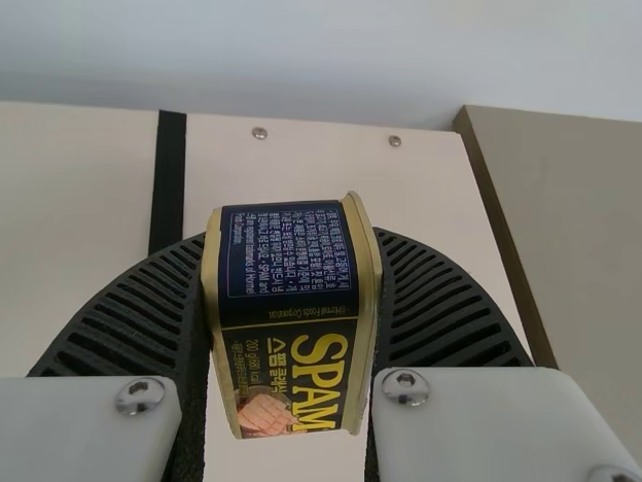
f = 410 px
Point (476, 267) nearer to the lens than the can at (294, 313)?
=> No
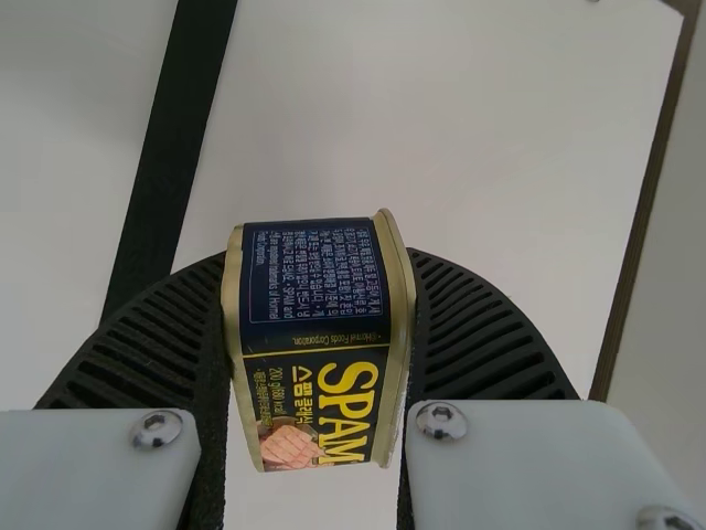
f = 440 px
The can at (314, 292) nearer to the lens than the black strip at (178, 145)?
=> Yes
